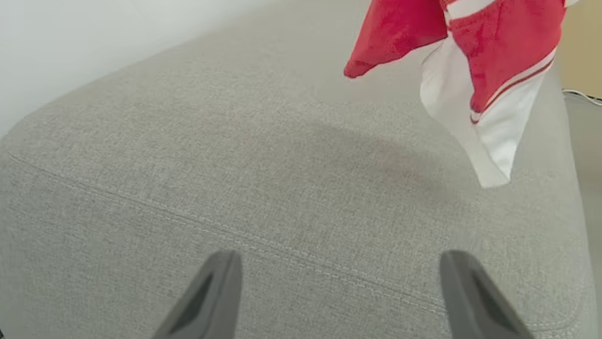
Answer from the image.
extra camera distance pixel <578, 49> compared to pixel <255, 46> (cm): 92
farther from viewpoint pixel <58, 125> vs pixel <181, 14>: pixel <181, 14>
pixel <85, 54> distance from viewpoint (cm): 63
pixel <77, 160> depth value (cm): 41
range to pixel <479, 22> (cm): 27
